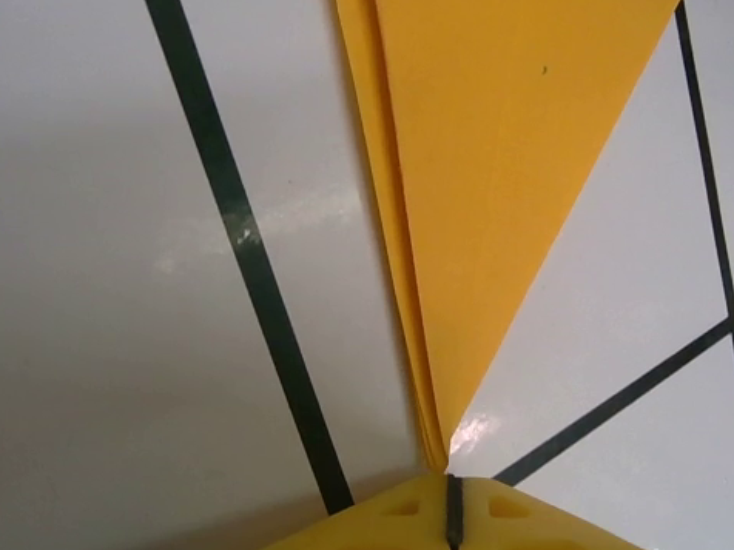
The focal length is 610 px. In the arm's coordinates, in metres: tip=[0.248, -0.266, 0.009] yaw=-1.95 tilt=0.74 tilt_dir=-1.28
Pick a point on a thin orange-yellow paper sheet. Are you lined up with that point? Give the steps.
Thin orange-yellow paper sheet: pixel (501, 33)
Spot straight below the gripper: (442, 502)
Gap right in the image ≈ 0.010 m
Gap up in the image ≈ 0.075 m
Image right, in the arm's axes = (cos(yaw), sin(yaw)) = (cos(-1.95), sin(-1.95)) = (-0.370, -0.929)
Image up, in the arm's axes = (-sin(yaw), cos(yaw)) = (0.929, -0.370)
Move = gap right * image right + gap up * image up = 0.010 * (-0.370, -0.929) + 0.075 * (0.929, -0.370) = (0.066, -0.037) m
Target = tip + move = (0.248, -0.266) + (0.066, -0.037) = (0.314, -0.303) m
Length of the move = sqrt(0.066^2 + (-0.037)^2) = 0.076 m
Lined up (within 0.02 m)? 0.076 >= 0.02, so no
